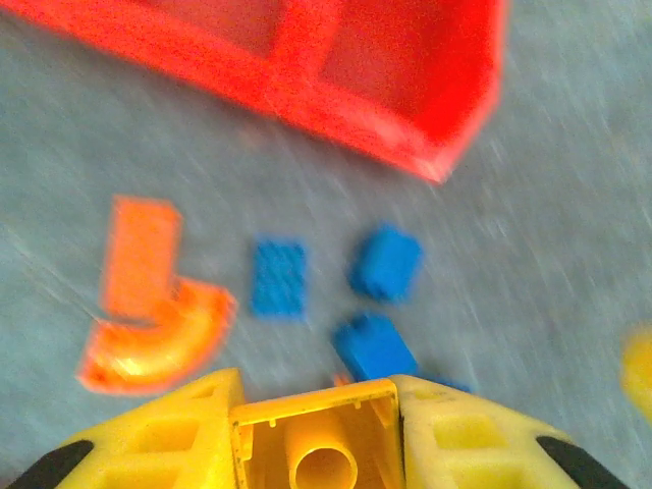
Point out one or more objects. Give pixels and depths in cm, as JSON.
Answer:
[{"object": "yellow brick", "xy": [319, 448], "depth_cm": 8.4}]

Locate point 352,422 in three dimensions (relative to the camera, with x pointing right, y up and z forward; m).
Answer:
(0.007, -0.037, 0.084)

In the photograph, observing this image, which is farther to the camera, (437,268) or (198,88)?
(437,268)

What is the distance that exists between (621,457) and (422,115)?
12.97 inches

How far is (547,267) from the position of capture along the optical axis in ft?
1.113

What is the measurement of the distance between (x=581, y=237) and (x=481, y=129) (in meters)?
0.135

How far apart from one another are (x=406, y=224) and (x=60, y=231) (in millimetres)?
226

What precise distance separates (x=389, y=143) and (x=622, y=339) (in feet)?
0.938

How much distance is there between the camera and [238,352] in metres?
0.249

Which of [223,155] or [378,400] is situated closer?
[378,400]

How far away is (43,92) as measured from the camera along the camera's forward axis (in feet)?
0.773

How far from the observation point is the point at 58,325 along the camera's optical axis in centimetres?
22.1

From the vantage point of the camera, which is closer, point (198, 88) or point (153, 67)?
point (153, 67)

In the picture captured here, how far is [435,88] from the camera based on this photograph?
0.302 m

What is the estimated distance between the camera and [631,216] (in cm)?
38.3

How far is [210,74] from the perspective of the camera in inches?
9.28

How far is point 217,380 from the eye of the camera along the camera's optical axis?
87mm

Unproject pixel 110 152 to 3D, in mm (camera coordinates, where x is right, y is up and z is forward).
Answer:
(-128, 57, 243)
